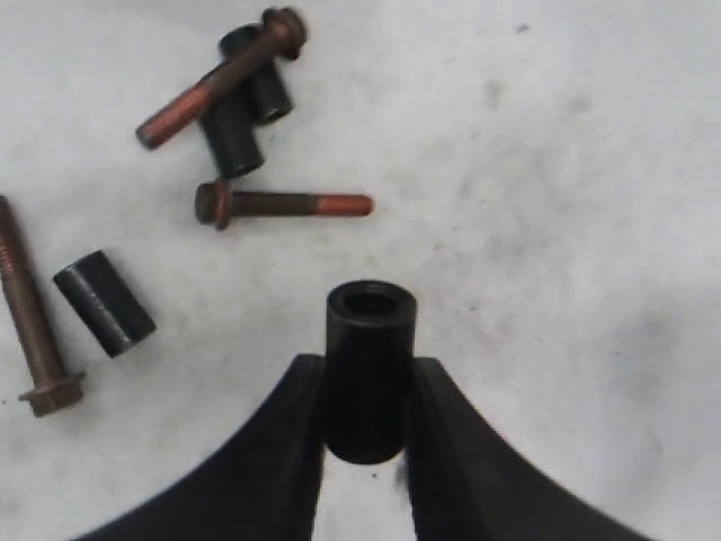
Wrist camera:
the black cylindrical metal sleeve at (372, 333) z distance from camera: 10.2 centimeters
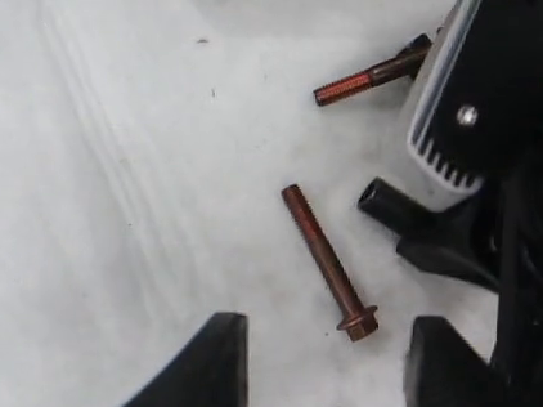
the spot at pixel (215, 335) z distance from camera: 10.5 centimeters
